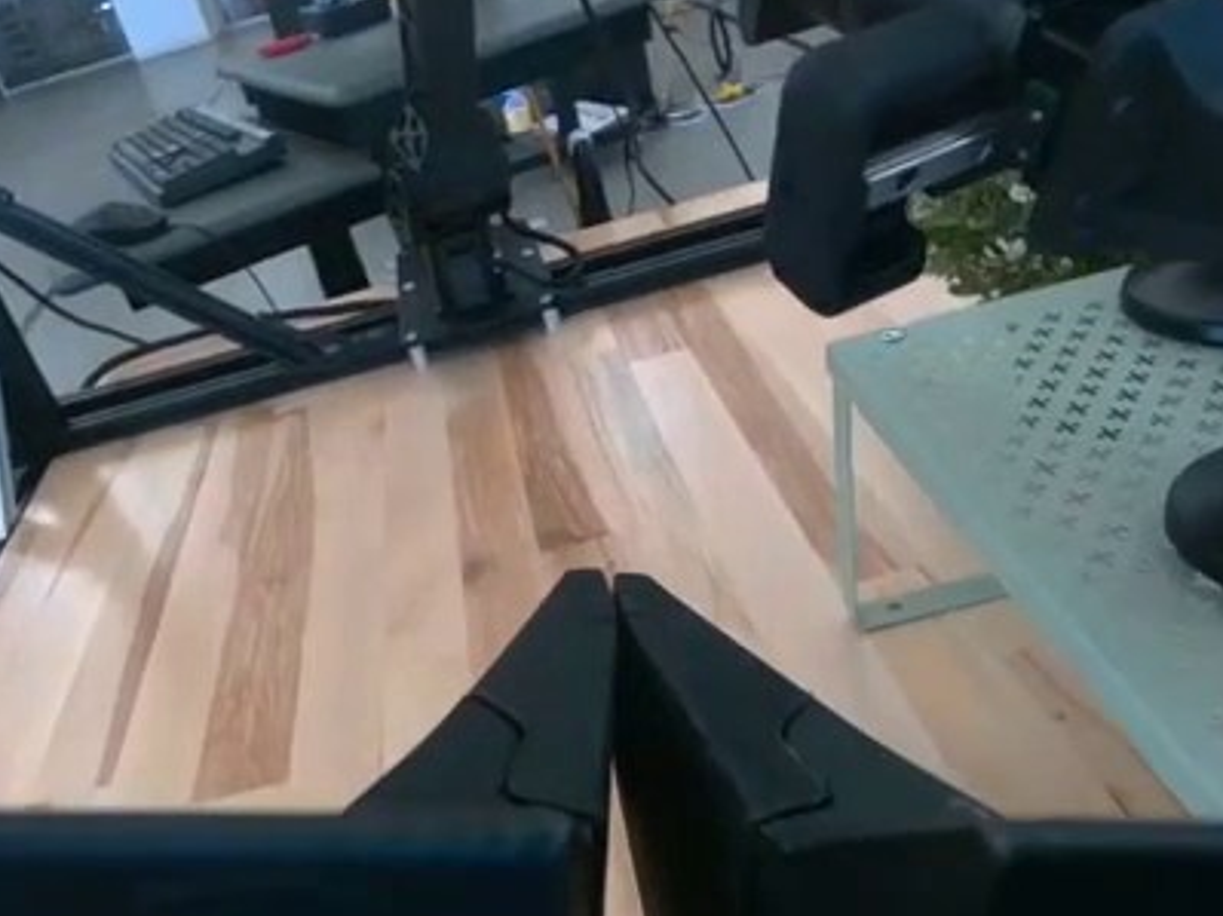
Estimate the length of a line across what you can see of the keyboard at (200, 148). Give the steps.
Physical span ≈ 15.7 cm
Edges: (126, 179), (257, 126)
Span in the image = sqrt((257 - 126)^2 + (179 - 126)^2) = 141 px
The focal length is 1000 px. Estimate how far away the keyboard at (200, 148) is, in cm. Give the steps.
Depth = focal length * physical span / span in the image = 1000 * 15.7 / 141 = 111.3 cm
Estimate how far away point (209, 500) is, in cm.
65.6
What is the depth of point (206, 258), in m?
0.962
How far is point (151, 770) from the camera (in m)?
0.457
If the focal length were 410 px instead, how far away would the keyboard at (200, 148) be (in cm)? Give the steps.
Depth = focal length * physical span / span in the image = 410 * 15.7 / 141 = 45.7 cm
